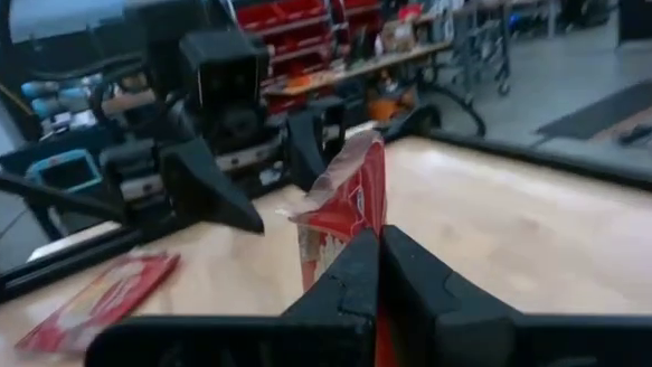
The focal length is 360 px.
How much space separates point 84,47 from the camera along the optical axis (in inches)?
147.23

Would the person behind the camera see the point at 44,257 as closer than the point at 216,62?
No

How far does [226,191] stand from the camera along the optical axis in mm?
221

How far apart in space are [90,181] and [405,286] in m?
2.476

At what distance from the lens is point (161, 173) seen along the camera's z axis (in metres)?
0.233

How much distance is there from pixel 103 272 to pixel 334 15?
4.123 meters

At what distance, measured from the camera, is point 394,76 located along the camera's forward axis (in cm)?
315.8

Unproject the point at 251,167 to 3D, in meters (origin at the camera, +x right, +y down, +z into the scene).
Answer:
(-0.056, -0.012, 0.276)

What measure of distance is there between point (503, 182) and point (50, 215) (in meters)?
2.512

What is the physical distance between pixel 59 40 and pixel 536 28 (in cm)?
611.3

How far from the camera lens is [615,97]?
2.804 meters

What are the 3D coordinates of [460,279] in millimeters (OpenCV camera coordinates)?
(26, 19, 71)

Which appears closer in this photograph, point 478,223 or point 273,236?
point 478,223

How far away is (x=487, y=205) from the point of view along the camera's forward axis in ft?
1.406

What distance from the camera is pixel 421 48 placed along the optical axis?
3257 mm

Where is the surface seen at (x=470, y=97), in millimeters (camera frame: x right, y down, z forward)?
(1415, -839, 3483)

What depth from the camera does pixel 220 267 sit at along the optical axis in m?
0.452

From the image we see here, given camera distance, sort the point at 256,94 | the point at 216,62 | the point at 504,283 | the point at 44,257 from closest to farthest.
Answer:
the point at 216,62 → the point at 256,94 → the point at 504,283 → the point at 44,257

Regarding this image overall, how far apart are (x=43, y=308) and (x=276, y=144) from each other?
1.377 ft

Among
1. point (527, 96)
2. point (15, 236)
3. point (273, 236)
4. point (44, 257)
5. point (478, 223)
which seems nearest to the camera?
point (478, 223)

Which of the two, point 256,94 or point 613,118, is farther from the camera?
point 613,118

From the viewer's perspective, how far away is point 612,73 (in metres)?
3.293
